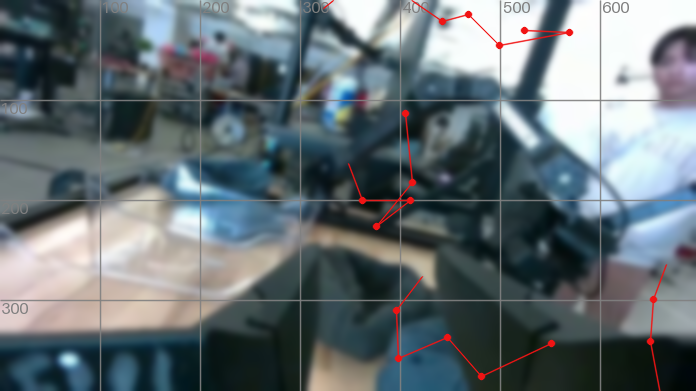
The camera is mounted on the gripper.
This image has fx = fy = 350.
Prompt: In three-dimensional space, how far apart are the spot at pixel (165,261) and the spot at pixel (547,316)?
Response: 40.3 centimetres

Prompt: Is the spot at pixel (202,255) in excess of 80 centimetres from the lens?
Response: No

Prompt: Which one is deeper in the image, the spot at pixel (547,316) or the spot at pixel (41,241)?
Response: The spot at pixel (41,241)

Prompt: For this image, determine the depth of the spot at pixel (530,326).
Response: 6.1 centimetres

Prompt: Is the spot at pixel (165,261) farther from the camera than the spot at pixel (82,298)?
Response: Yes

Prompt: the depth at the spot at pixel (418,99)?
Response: 58.6 centimetres

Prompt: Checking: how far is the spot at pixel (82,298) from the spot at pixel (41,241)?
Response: 11.0 centimetres

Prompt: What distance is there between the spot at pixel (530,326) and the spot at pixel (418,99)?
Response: 56.3 centimetres

